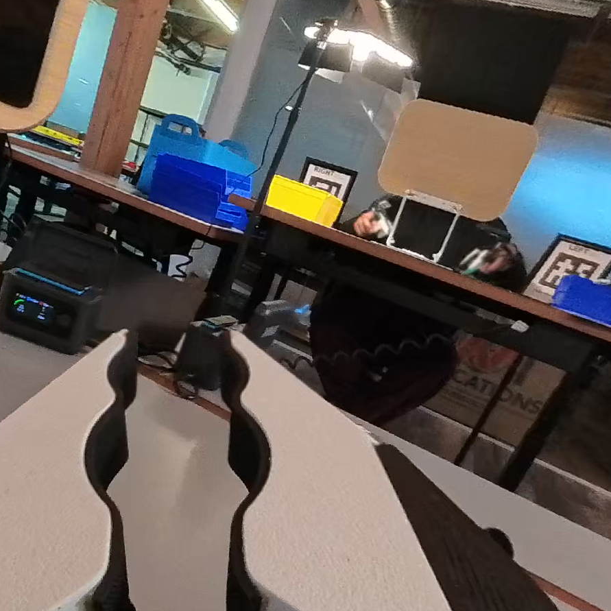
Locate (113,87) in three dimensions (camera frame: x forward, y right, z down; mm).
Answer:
(2859, -1008, -1102)

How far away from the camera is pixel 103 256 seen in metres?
0.47

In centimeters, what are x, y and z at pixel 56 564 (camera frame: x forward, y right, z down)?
(6.4, -3.3, 3.4)

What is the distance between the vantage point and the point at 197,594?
0.743ft

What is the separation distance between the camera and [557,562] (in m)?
0.43

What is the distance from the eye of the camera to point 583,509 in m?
3.17

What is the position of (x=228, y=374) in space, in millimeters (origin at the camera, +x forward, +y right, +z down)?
(126, -19, 16)

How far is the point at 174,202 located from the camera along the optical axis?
193.3cm

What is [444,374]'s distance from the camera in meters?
1.89

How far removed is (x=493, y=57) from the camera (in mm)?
1505

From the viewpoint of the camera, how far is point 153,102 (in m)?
4.79

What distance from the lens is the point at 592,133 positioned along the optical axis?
3679 millimetres
